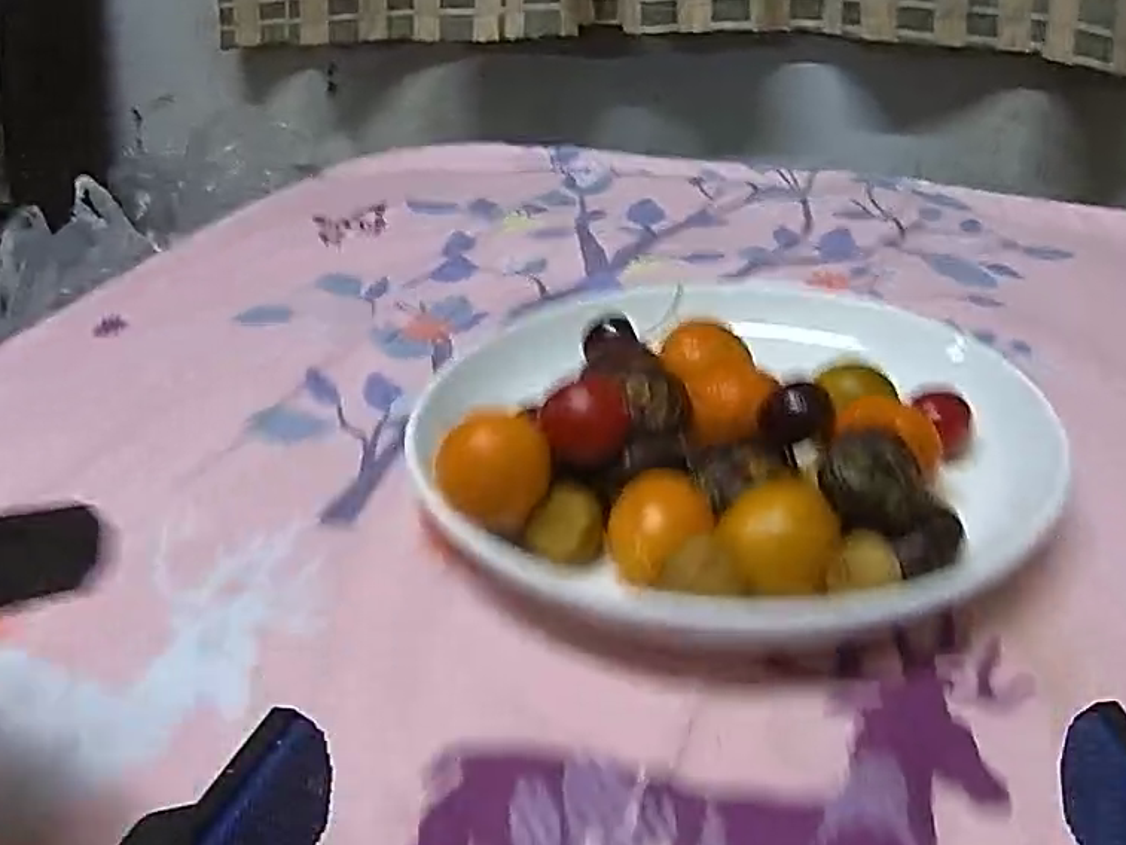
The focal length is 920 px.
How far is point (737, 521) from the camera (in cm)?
28.5
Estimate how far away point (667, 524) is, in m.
0.284
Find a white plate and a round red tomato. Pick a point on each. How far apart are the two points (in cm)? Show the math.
White plate: pixel (1010, 481), depth ≈ 33.8 cm
Round red tomato: pixel (582, 420), depth ≈ 29.8 cm
Difference in the image plane ≈ 15.9 cm
Depth difference = 33.8 - 29.8 = 4.0 cm
Distance = √(difference in the image plane² + depth difference²) = √(15.9² + 4.0²) = 16.4 cm
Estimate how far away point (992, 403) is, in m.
0.378
